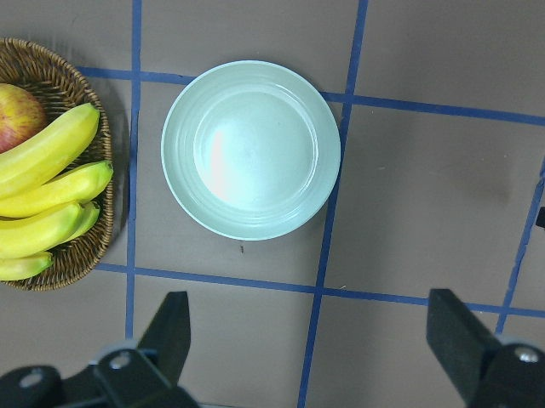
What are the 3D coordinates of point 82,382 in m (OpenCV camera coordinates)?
(-0.049, 0.045, 0.099)

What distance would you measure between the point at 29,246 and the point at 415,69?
0.45 meters

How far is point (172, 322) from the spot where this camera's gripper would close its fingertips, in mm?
58

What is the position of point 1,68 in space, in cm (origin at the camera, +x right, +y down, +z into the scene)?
(-29.7, -14.3, 42.2)

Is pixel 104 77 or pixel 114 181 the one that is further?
pixel 114 181

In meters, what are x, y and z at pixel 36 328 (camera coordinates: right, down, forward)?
(-0.321, 0.166, 0.523)

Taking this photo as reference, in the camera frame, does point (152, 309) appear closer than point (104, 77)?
No

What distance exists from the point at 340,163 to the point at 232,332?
0.26 meters

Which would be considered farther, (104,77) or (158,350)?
(104,77)

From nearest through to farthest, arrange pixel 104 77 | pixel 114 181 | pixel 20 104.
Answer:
pixel 20 104 → pixel 104 77 → pixel 114 181

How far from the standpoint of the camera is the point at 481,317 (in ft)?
1.67

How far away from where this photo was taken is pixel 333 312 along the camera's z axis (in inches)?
20.05

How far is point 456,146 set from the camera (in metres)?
0.46

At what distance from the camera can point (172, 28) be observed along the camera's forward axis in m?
0.43

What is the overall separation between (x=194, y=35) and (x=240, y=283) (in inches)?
11.63

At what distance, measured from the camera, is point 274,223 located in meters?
0.46

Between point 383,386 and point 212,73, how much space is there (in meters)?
0.45

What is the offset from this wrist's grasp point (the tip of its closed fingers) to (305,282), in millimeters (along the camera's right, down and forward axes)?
(21, 62, 341)

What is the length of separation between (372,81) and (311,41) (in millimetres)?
80

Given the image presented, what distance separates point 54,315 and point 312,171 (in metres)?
0.38

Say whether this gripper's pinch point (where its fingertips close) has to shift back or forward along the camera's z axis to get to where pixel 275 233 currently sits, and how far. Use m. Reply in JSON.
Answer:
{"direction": "forward", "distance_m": 0.299}

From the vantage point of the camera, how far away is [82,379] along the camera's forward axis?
100 millimetres

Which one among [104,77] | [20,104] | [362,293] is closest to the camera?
[20,104]

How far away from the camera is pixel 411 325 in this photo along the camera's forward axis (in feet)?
1.68

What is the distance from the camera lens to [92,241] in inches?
18.29

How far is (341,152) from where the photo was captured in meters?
0.46

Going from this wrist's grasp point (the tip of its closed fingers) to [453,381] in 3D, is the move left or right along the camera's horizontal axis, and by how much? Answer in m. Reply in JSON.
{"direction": "right", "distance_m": 0.043}
